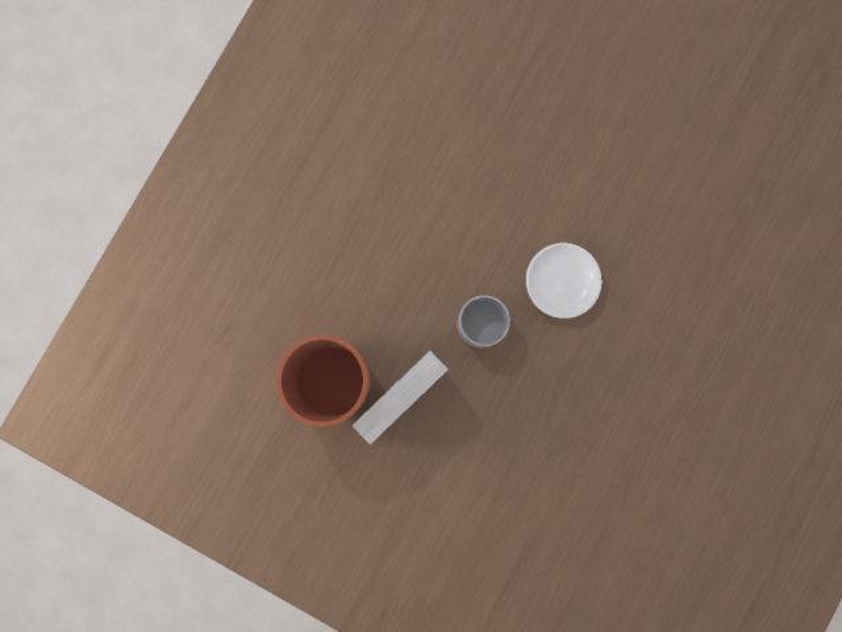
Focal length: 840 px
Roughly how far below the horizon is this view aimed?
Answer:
85 degrees.
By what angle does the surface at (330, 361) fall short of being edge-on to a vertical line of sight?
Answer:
90 degrees.
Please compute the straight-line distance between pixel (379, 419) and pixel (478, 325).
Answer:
17.1 centimetres.
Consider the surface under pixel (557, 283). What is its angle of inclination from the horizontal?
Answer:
0 degrees.
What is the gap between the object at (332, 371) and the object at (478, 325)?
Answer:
11.4 centimetres.
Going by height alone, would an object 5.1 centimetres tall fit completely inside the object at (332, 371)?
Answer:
Yes.
